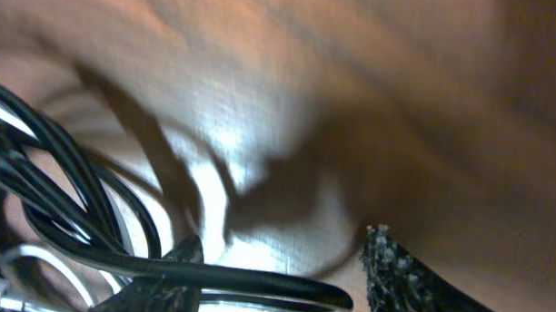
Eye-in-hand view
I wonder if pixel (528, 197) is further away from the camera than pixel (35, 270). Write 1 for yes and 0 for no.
0
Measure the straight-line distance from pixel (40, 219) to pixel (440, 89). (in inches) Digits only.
5
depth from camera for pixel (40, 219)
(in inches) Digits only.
4
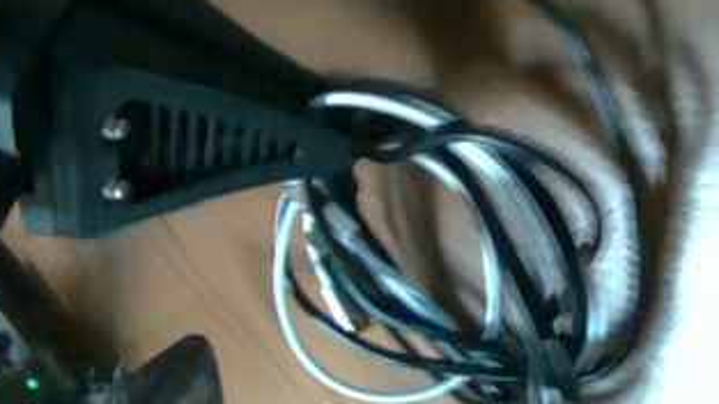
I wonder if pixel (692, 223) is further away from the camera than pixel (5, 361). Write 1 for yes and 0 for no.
0
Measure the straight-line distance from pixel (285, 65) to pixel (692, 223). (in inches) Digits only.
5
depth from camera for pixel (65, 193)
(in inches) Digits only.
8
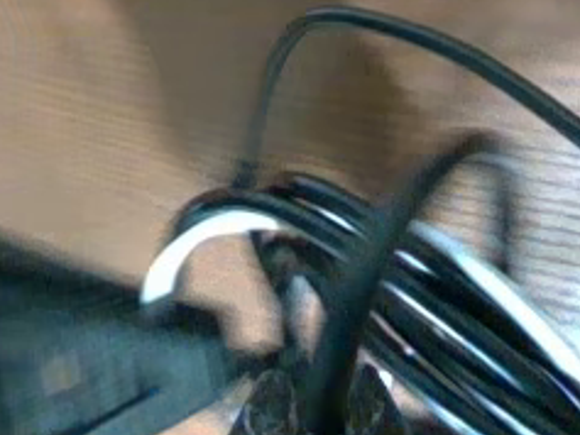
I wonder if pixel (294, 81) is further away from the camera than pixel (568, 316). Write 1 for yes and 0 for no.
1
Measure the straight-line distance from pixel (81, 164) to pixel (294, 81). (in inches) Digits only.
5
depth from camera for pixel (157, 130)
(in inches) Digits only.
11
